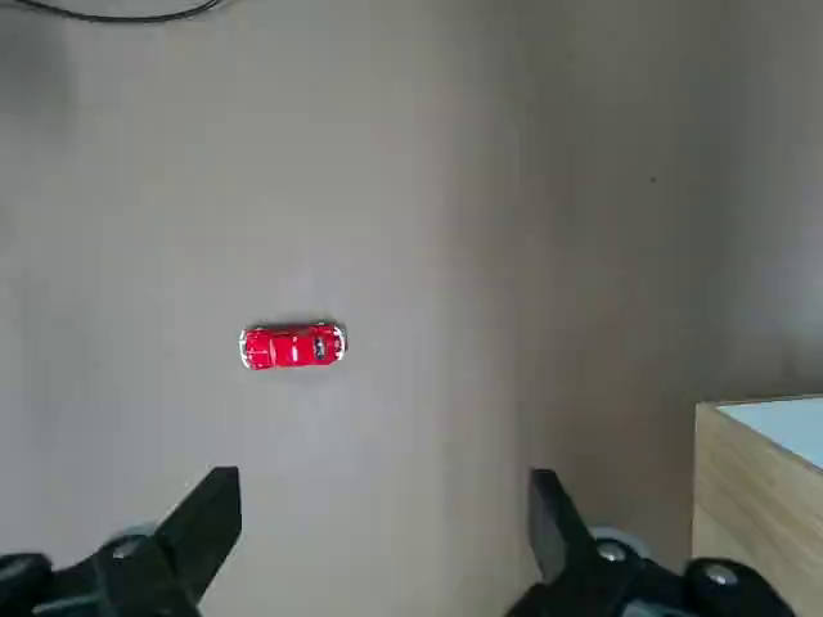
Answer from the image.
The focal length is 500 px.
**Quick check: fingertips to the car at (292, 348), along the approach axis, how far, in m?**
0.385

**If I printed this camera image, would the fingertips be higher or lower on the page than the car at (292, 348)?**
lower

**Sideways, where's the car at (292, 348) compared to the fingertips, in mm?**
left 130

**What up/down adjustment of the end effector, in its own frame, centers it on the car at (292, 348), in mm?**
down 35

